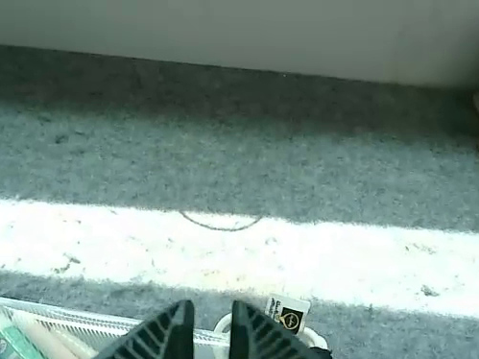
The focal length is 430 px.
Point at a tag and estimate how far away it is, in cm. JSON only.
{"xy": [289, 311], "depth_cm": 32.1}
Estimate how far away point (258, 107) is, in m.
0.446
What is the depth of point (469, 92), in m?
0.500
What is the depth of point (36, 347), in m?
0.285
